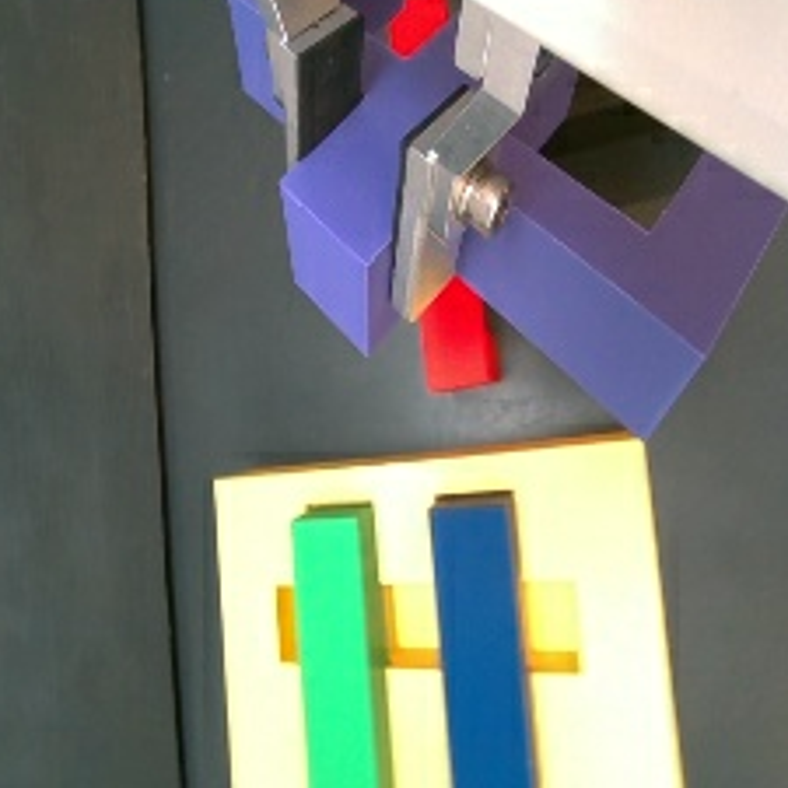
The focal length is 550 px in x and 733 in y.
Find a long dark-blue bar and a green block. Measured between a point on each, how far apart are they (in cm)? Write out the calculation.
Long dark-blue bar: pixel (474, 544), depth ≈ 25.1 cm
Green block: pixel (341, 635), depth ≈ 27.1 cm
Gap in the image plane ≈ 7.2 cm
Depth gap = 27.1 − 25.1 = 2.0 cm
Total distance = √(gap in the image plane² + depth gap²) = √(7.2² + 2.0²) = 7.5 cm
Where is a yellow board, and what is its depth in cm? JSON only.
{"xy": [586, 541], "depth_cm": 25.9}
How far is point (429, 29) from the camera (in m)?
0.284
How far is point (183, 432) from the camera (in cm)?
40.4
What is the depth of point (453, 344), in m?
0.271
